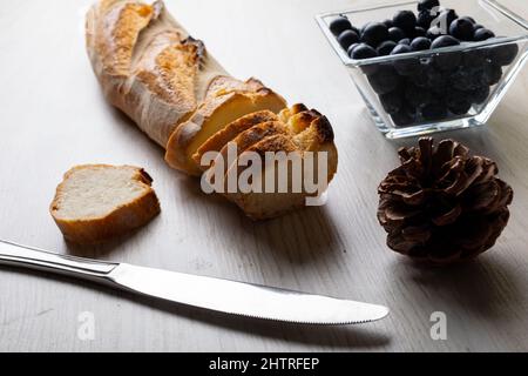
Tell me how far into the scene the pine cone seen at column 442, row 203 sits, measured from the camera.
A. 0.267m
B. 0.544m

B.

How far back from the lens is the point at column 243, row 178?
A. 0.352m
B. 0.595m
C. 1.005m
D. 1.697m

B.

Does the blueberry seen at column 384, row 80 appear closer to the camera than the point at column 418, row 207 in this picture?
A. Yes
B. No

B.

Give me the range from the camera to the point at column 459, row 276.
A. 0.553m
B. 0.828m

A.

